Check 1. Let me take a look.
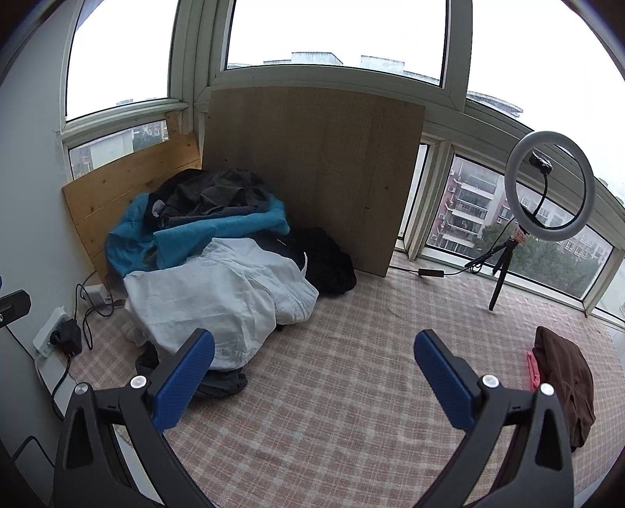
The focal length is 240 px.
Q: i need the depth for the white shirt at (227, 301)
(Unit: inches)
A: Around 11.9 in
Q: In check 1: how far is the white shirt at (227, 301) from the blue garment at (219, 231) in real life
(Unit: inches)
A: Around 5.2 in
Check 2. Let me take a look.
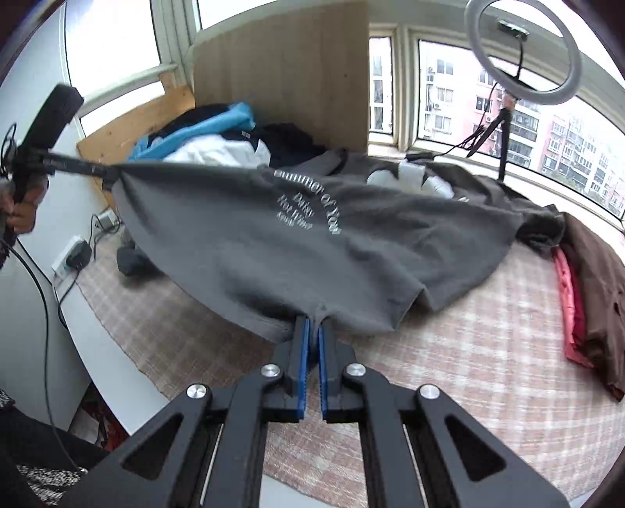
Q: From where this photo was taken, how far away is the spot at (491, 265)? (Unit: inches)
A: Around 9.8 in
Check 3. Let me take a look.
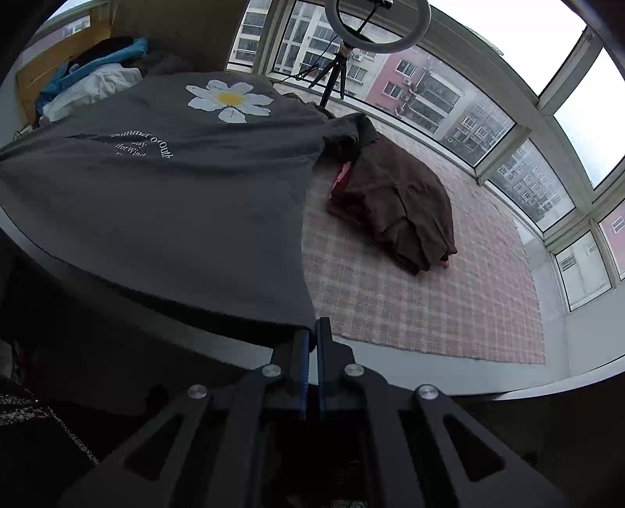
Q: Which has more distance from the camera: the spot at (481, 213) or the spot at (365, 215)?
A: The spot at (481, 213)
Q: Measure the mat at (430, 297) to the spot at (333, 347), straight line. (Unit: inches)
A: Around 14.2 in
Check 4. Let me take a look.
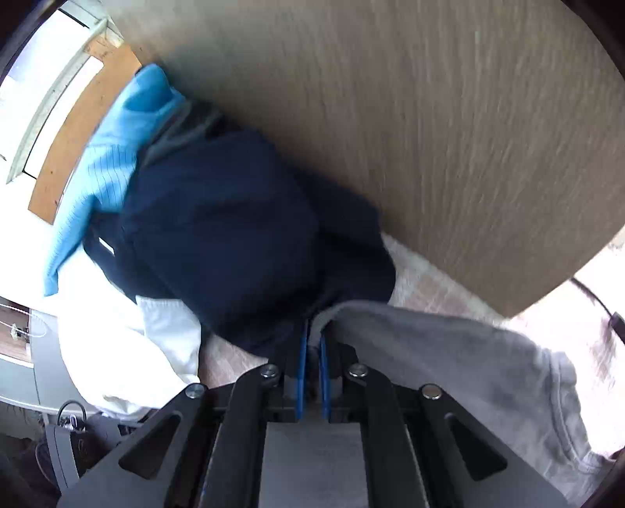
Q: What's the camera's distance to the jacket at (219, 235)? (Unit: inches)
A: Around 4.6 in
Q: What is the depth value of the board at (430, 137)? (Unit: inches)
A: Around 3.2 in
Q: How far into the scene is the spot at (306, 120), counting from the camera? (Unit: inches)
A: Around 4.9 in
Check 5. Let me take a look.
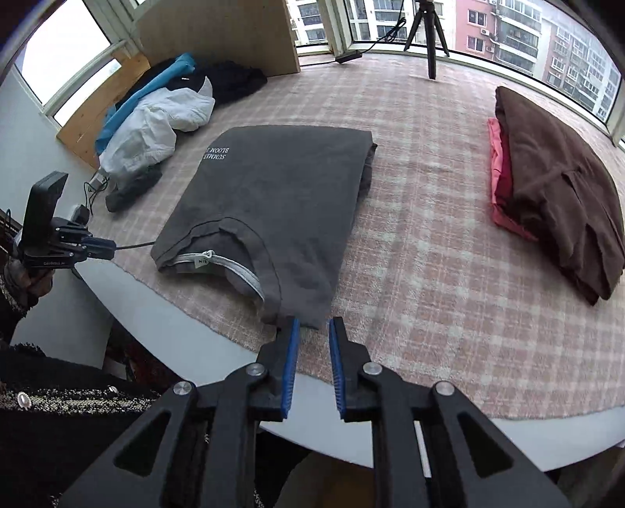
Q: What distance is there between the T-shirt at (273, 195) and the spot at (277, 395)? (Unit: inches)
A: Around 9.1 in
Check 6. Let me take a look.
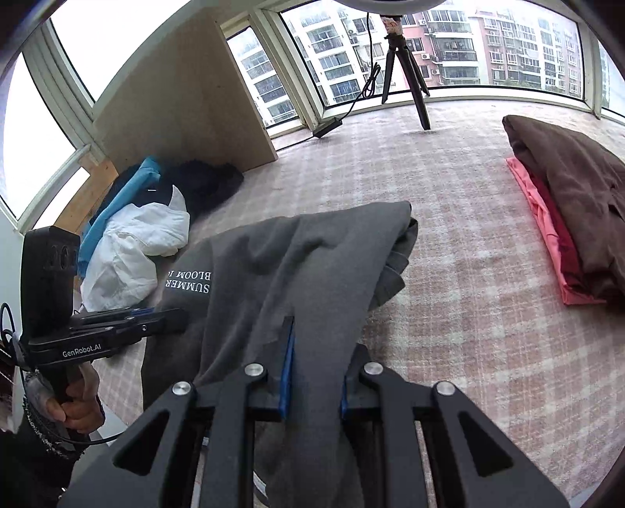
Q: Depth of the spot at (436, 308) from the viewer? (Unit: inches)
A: Around 7.3 in
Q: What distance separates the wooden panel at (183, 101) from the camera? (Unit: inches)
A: Around 15.4 in
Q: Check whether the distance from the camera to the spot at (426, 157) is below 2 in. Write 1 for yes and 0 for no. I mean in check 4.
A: 0
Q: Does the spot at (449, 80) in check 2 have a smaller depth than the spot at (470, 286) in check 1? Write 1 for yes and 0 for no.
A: 1
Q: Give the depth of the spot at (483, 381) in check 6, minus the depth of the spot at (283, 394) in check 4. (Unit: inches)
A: 2.5 in
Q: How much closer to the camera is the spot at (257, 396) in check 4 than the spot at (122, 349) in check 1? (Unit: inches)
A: 9.7 in
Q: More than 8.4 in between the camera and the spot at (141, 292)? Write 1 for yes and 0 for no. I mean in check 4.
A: 0
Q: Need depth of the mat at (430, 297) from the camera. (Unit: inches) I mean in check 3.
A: Around 15.6 in
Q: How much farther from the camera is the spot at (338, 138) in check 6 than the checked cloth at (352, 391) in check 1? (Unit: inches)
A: 4.3 in
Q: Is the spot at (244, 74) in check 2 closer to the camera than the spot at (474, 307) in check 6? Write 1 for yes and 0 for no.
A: 0
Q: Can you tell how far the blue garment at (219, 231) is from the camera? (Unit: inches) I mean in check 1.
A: Around 14.7 in
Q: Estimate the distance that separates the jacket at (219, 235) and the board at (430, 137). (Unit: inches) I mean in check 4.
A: Around 4.3 in
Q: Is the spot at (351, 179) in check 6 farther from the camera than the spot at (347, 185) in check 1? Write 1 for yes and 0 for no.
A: 0
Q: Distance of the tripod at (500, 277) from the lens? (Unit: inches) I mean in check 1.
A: Around 18.3 in
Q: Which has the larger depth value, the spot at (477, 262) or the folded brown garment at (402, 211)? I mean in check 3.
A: The spot at (477, 262)
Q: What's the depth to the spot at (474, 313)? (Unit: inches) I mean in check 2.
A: Around 8.6 in
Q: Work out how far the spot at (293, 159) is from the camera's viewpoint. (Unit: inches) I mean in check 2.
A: Around 17.7 in
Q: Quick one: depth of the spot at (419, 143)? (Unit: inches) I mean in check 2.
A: Around 21.1 in
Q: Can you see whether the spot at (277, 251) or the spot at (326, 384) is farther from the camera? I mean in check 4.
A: The spot at (277, 251)
